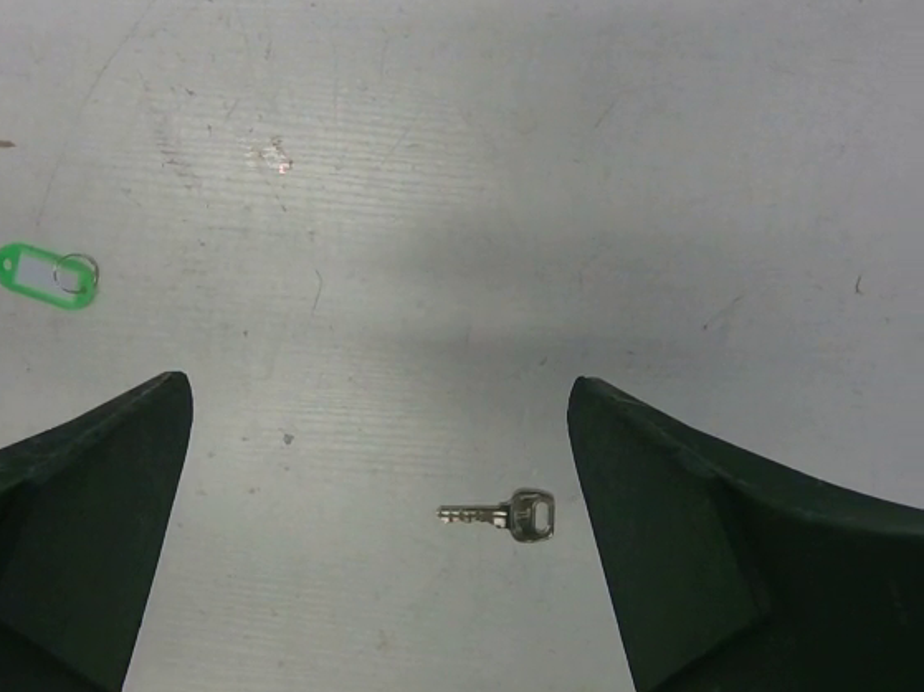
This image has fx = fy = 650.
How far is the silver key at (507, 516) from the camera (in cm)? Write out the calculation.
True size ≈ 5.2 cm
Opposite edges: (438, 516), (552, 516)
Apparent size = 552 - 438 = 114 px
Depth = focal length × true size / apparent size = 650 × 5.2 / 114 = 29.6 cm
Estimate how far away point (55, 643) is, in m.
0.088
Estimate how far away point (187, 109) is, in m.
0.280
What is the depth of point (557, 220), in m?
0.277
